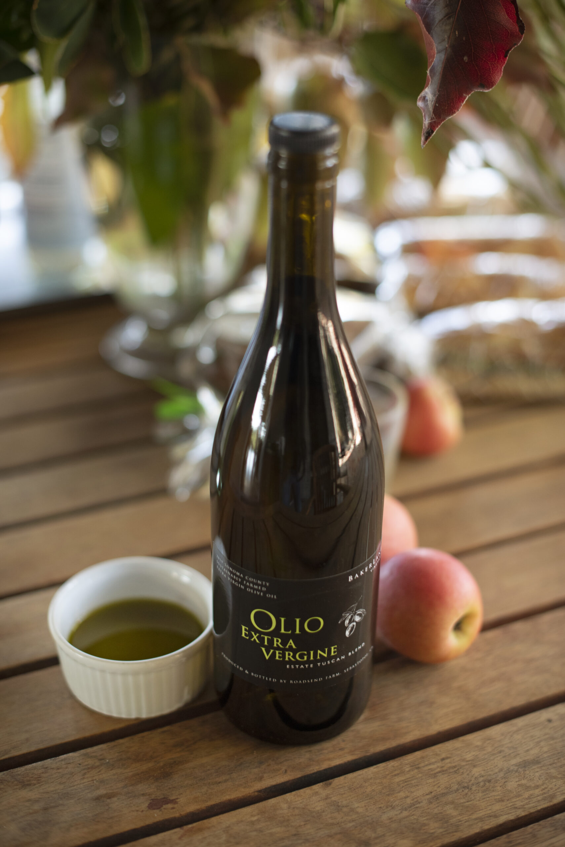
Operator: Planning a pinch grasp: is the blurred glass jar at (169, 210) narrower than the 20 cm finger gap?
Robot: yes
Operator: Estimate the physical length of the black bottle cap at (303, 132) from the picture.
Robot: roughly 2.9 cm
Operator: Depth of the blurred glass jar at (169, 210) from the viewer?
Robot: roughly 84.1 cm
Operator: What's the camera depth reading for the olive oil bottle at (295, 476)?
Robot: roughly 55.7 cm
